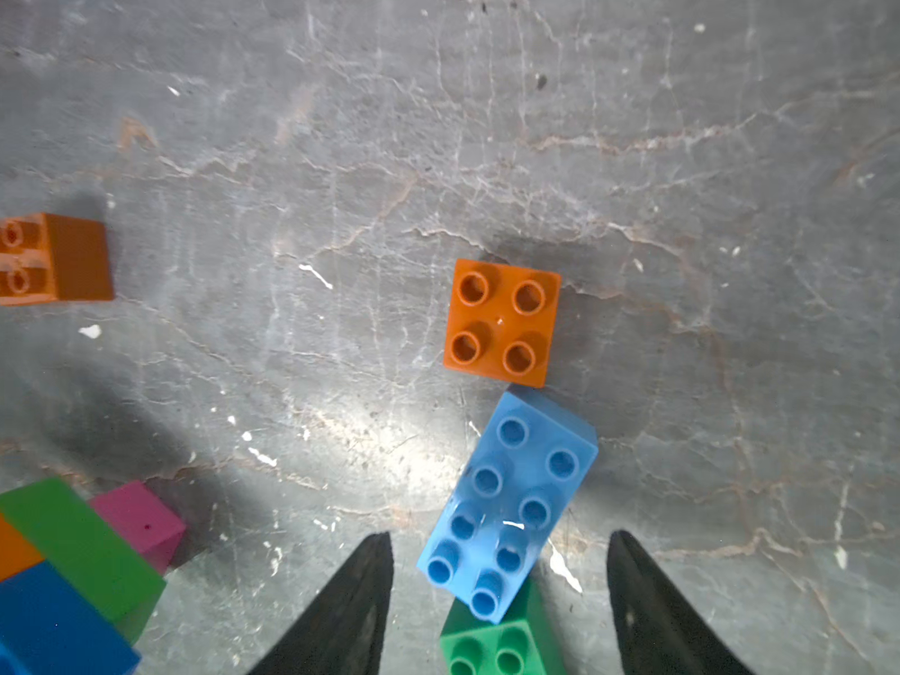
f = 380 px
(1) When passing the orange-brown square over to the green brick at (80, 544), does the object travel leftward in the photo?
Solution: Yes
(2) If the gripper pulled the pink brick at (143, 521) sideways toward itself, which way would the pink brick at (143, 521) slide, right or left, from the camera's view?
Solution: Right
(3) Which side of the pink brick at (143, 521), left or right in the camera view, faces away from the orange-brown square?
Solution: Left
